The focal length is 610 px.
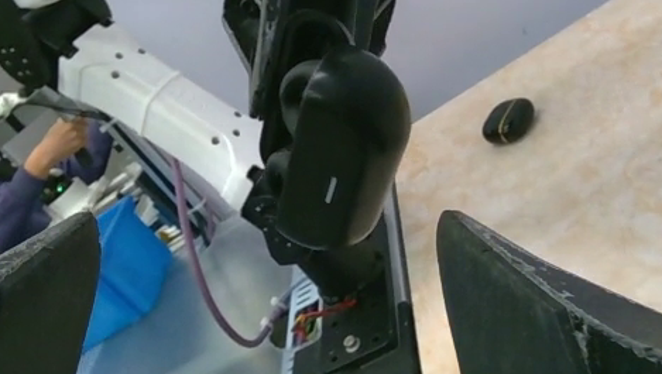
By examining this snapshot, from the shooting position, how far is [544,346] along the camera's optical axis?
95 mm

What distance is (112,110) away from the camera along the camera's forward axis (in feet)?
1.661

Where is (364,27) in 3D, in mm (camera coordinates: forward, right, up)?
(197, 11, 52)

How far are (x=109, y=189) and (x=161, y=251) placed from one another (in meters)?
0.546

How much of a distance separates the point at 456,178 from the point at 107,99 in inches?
13.35

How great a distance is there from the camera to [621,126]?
1.705ft

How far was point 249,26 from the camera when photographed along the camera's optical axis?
23.0 cm

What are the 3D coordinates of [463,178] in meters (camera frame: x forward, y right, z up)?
(0.609, 0.128, 0.010)

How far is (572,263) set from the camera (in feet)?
1.462

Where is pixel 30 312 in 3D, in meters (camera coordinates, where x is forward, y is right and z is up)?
(0.103, -0.052, -0.022)

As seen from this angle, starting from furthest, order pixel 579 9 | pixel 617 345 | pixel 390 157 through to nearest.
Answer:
pixel 579 9, pixel 390 157, pixel 617 345

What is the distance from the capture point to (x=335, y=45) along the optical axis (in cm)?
16.8

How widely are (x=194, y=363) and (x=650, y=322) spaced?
62.2 cm

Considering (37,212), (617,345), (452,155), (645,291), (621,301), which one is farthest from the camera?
(37,212)

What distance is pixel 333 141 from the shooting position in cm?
15.3

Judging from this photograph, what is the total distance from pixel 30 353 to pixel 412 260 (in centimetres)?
47.8

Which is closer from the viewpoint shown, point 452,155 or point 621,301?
point 621,301

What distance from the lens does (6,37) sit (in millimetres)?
468

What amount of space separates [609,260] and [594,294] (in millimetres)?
360

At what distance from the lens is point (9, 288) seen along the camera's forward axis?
9.5 centimetres

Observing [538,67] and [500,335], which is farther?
[538,67]

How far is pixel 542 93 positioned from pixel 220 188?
343mm
